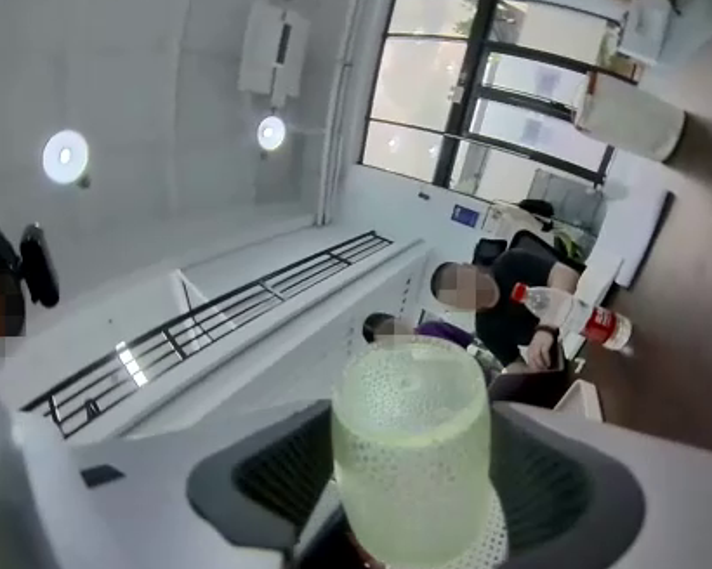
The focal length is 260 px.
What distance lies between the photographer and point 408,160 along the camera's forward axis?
4333 millimetres

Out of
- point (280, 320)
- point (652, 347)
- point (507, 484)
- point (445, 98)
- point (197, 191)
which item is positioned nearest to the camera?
point (507, 484)

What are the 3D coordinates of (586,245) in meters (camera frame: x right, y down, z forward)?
(2.869, -0.485, 2.475)

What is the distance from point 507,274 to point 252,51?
457.0cm

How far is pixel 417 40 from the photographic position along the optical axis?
335.8cm

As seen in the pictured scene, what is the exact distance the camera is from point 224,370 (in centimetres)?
209.6

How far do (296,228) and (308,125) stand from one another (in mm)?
1957

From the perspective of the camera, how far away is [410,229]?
177.14 inches

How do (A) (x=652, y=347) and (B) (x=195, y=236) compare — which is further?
(B) (x=195, y=236)

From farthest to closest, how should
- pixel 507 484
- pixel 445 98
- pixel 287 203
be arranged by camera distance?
1. pixel 287 203
2. pixel 445 98
3. pixel 507 484

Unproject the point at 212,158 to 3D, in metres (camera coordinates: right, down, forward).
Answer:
(-2.442, -2.021, 3.979)

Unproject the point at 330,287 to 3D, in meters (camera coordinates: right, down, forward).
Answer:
(-0.283, 0.030, 2.968)

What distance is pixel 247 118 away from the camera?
395.4cm

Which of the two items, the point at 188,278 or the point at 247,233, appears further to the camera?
the point at 247,233

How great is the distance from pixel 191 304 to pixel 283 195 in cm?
280.6

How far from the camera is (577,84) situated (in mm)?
2233

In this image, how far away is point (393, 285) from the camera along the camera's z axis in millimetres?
3803

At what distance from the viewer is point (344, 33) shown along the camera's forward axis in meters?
3.415

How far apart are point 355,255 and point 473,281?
340.9 centimetres

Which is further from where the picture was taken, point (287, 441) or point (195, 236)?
point (195, 236)

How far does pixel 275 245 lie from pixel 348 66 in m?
3.407

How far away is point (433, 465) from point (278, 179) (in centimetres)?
572.7

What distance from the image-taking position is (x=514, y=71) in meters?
2.719
